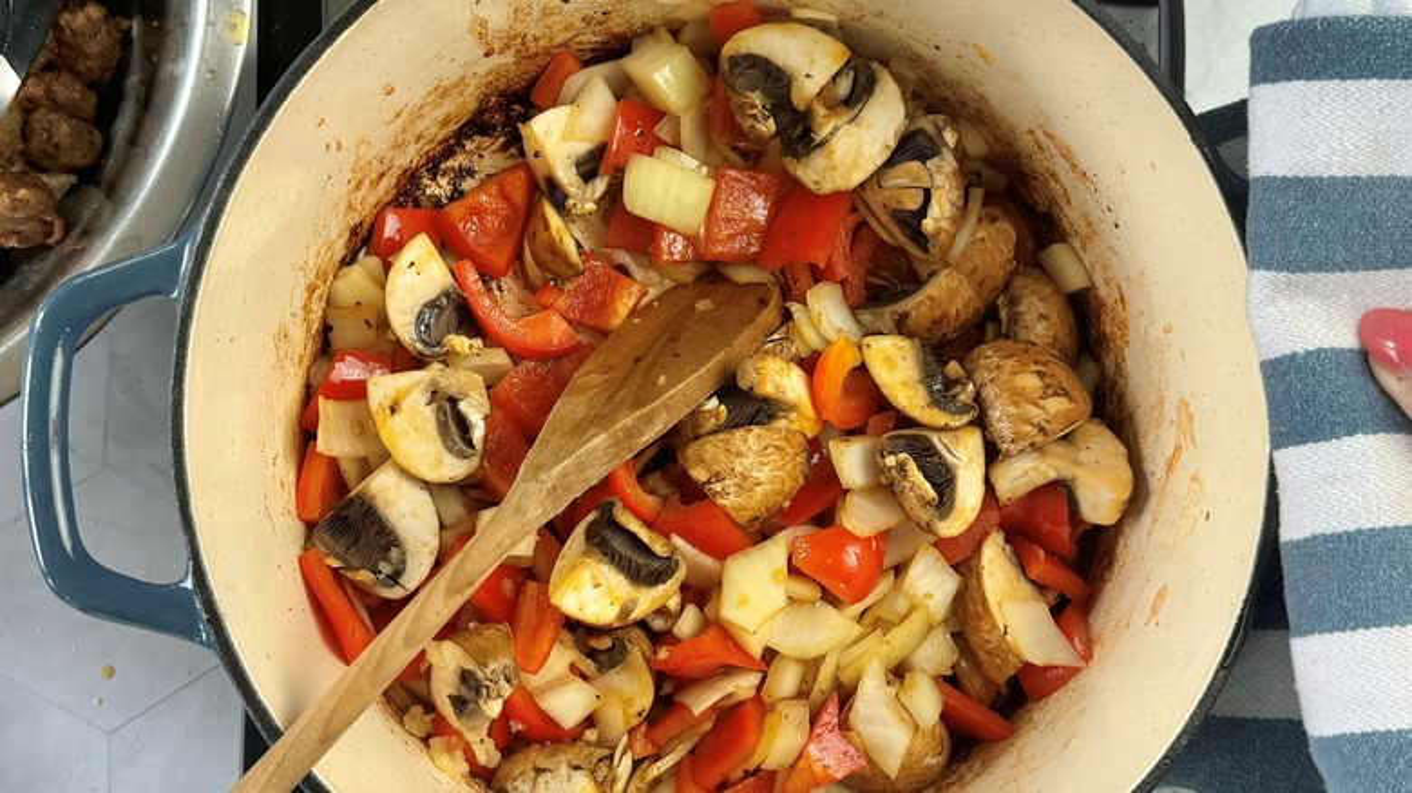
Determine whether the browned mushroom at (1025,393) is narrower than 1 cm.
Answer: No.
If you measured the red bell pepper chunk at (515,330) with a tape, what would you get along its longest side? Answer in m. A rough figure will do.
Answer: About 0.04 m.
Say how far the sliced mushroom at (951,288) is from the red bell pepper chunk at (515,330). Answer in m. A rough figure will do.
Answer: About 0.11 m.
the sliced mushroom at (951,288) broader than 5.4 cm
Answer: No.
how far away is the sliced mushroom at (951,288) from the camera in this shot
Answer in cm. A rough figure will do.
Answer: About 46 cm.
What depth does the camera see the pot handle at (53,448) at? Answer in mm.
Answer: About 422 mm.
